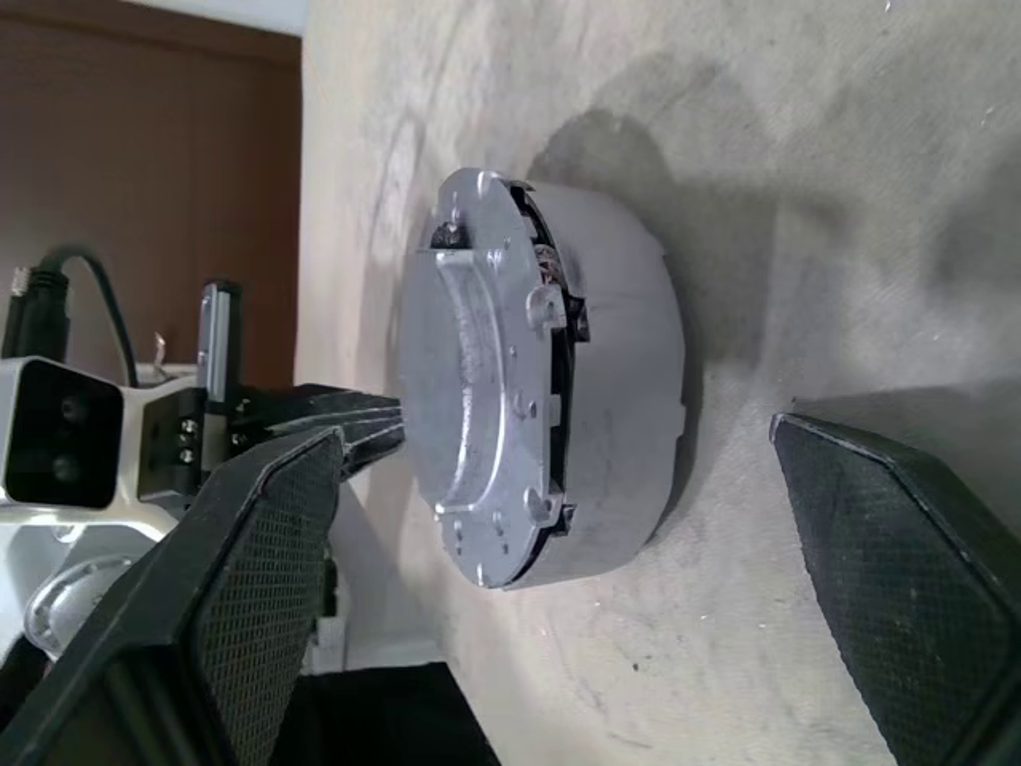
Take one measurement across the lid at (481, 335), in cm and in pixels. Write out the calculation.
Actual size ≈ 8.1 cm
Opposite edges: (473, 579), (488, 171)
Apparent size = √((488 - 473)² + (579 - 171)²) = 408 px
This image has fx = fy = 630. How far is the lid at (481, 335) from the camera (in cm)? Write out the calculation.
Distance from the camera = focal length · actual size / apparent size = 630 · 8.1 / 408 = 12.5 cm
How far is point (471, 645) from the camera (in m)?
0.22
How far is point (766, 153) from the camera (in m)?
0.10
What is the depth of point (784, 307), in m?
0.10
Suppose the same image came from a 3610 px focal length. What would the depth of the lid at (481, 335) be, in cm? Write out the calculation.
Distance from the camera = focal length · actual size / apparent size = 3610 · 8.1 / 408 = 71.7 cm
